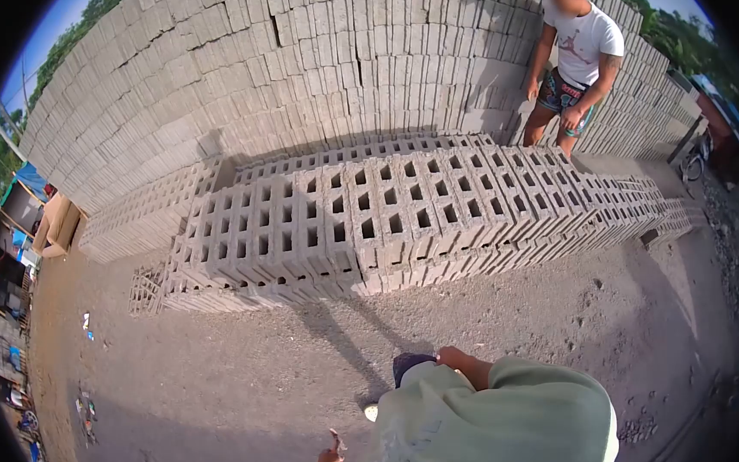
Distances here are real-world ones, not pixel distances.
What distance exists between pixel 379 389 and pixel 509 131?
200.5 cm

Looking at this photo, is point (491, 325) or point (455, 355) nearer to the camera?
point (455, 355)

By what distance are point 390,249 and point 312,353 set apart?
0.832 metres

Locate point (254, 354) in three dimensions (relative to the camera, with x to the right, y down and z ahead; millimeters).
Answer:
(-694, 717, 1341)

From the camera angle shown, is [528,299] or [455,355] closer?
[455,355]

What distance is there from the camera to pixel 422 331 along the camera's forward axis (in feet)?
4.385

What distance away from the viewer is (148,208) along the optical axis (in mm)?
1485

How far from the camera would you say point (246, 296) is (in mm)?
1094

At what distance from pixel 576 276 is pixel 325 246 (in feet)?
5.333

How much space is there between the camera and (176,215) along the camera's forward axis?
1513mm

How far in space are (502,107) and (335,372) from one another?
2033mm

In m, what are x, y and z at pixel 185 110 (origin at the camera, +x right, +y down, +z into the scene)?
(-1.196, -0.813, 1.287)

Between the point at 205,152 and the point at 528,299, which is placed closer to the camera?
the point at 528,299

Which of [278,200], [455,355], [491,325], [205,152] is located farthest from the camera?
[205,152]

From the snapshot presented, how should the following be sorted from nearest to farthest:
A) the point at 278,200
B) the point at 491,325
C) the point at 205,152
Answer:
the point at 278,200, the point at 491,325, the point at 205,152

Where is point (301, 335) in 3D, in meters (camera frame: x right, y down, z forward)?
(-0.384, 0.580, 1.369)

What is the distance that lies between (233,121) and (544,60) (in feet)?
6.567

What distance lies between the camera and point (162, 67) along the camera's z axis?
3.166 ft

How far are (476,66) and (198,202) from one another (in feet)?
5.676

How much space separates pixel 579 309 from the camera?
124.5cm

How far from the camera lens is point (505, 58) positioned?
123.0 cm

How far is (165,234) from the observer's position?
161.4cm

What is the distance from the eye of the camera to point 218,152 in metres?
1.673
